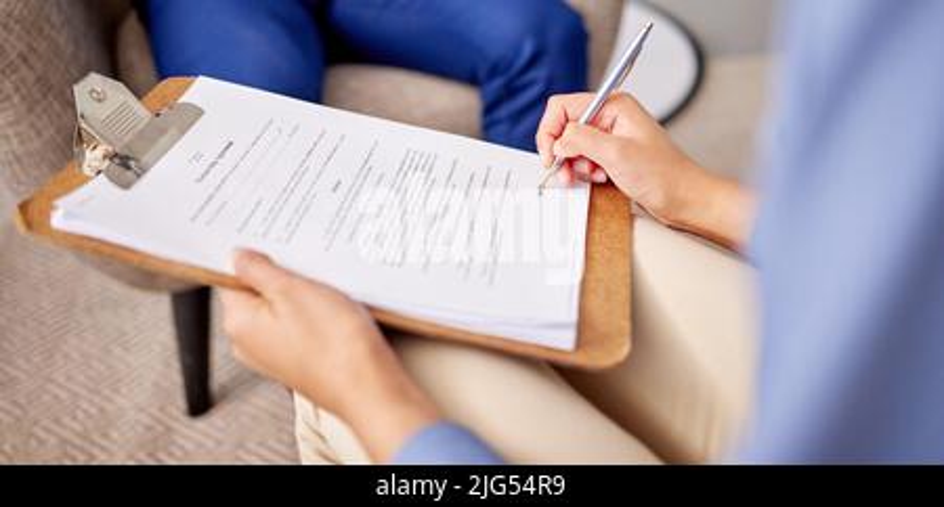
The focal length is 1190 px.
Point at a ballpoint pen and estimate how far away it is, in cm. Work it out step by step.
Pixel: (605, 93)
Edges: (540, 191), (651, 24)
Size in pixels = sqrt((651 - 540)**2 + (191 - 24)**2) = 201 px
Real size ~ 11.1 cm
Depth = focal length * real size / size in pixels = 1190 * 11.1 / 201 = 65.7 cm
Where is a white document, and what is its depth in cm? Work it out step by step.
Pixel: (359, 212)
Edges: (61, 200), (582, 258)
Size in pixels = sqrt((582 - 61)**2 + (258 - 200)**2) = 524 px
Real size ~ 27.0 cm
Depth = focal length * real size / size in pixels = 1190 * 27.0 / 524 = 61.3 cm
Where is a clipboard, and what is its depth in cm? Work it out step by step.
Pixel: (179, 118)
Edges: (70, 164), (628, 311)
Size in pixels = sqrt((628 - 70)**2 + (311 - 164)**2) = 577 px
Real size ~ 29.7 cm
Depth = focal length * real size / size in pixels = 1190 * 29.7 / 577 = 61.3 cm
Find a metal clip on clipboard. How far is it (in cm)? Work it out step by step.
Pixel: (124, 130)
Edges: (78, 122), (179, 139)
Size in pixels = sqrt((179 - 78)**2 + (139 - 122)**2) = 102 px
Real size ~ 5.4 cm
Depth = focal length * real size / size in pixels = 1190 * 5.4 / 102 = 63.0 cm
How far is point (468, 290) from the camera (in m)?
0.577
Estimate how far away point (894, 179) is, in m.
0.411
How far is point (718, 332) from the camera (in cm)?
62.5
